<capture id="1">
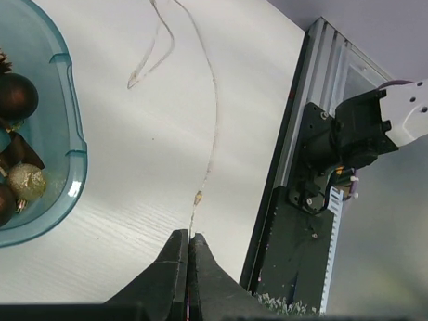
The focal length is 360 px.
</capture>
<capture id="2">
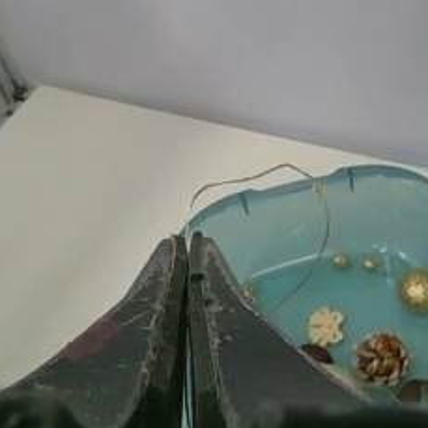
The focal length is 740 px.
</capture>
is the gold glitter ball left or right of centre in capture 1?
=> Left
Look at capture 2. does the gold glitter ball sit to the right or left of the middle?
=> Right
